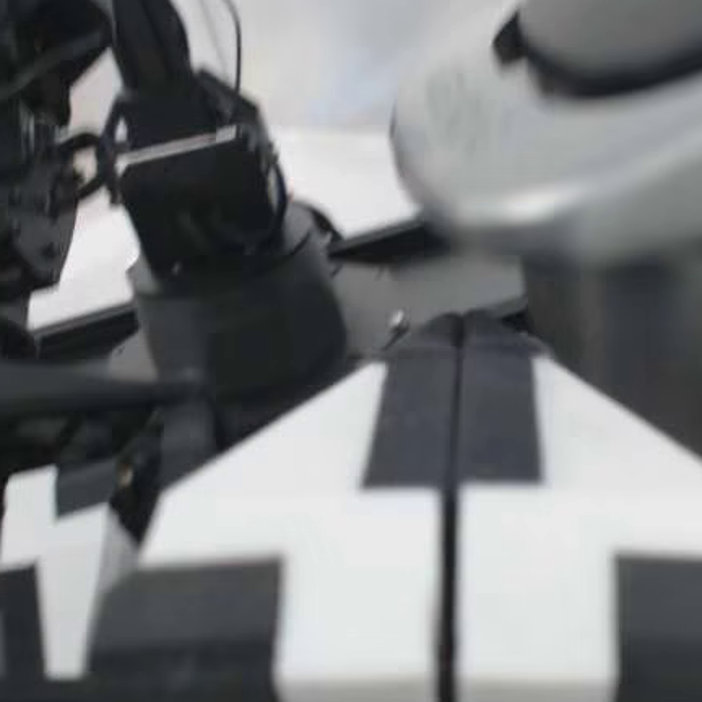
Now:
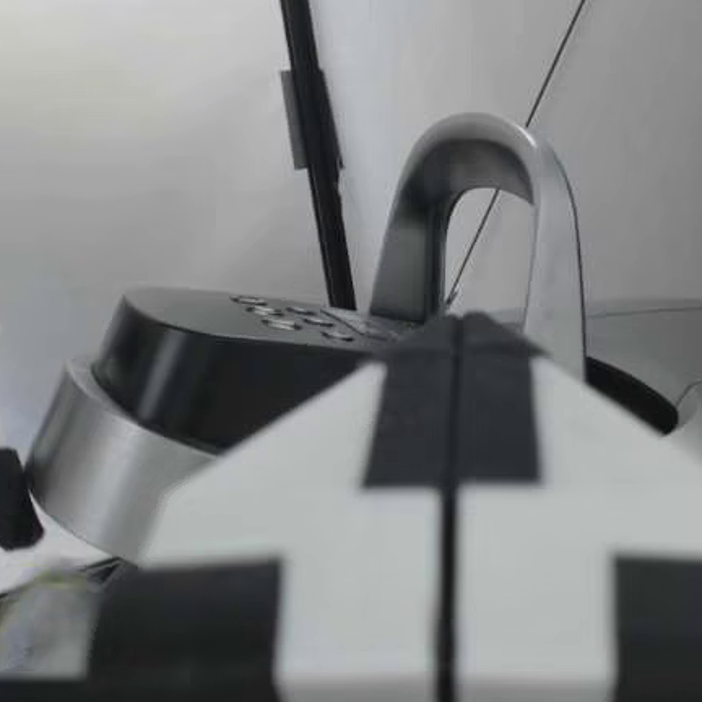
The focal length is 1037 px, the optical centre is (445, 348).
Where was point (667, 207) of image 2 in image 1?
out of view
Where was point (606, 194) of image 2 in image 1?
out of view
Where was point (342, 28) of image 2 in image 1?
out of view
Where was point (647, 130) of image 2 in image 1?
out of view
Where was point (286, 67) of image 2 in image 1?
out of view
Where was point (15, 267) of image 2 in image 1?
out of view
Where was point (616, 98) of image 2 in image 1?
out of view
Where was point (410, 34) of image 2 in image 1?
out of view
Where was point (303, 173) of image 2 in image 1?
out of view
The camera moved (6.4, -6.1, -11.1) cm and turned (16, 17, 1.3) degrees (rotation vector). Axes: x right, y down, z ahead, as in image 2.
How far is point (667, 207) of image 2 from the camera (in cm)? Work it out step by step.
In image 1: out of view, so can't triangulate
Estimated depth ≈ 52.8 cm
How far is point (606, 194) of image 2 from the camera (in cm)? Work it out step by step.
In image 1: out of view, so can't triangulate
Estimated depth ≈ 56.8 cm
